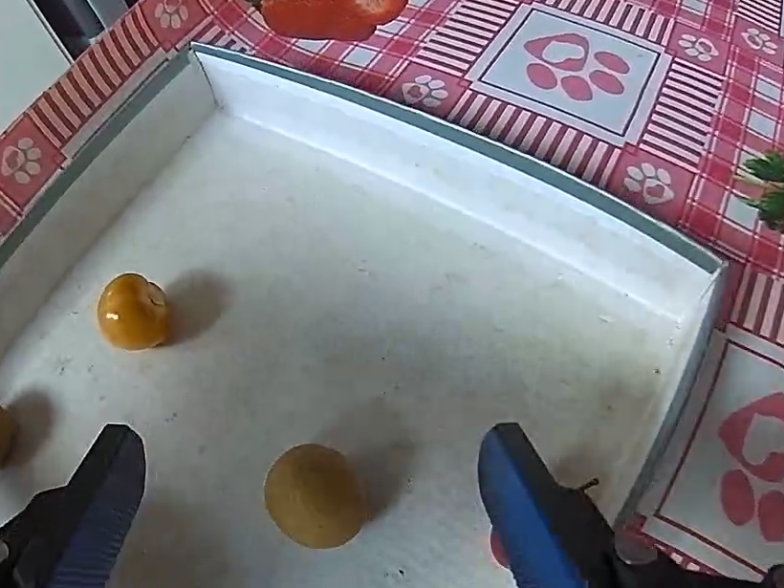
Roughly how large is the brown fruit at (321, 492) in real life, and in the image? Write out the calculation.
Real span ≈ 2.4 cm
Opposite edges: (277, 526), (354, 469)
Span in pixels = √((354 − 277)² + (526 − 469)²) = 96 px
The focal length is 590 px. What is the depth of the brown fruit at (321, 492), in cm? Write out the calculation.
Distance = focal length × real span / span in pixels = 590 × 2.4 / 96 = 14.8 cm
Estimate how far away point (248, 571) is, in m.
0.154
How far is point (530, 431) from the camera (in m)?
0.156
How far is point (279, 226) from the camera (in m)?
0.209
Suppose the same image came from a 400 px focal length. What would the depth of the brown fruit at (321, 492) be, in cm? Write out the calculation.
Distance = focal length × real span / span in pixels = 400 × 2.4 / 96 = 10.0 cm
